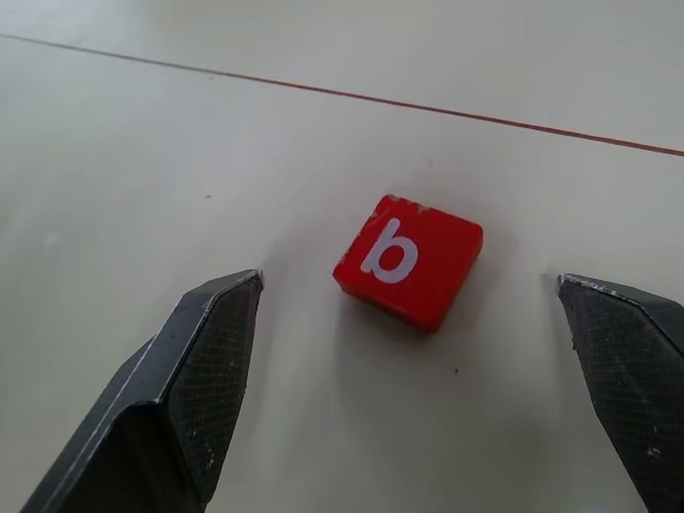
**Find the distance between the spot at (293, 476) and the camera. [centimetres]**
The depth is 9.6 centimetres.

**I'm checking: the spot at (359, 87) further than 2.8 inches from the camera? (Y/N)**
Y

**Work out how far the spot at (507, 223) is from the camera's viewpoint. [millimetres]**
Estimated at 118 millimetres.

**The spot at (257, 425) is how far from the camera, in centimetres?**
I'd estimate 10.3 centimetres.

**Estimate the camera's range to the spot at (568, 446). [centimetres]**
About 8.8 centimetres.

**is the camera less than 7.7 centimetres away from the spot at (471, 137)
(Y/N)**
N

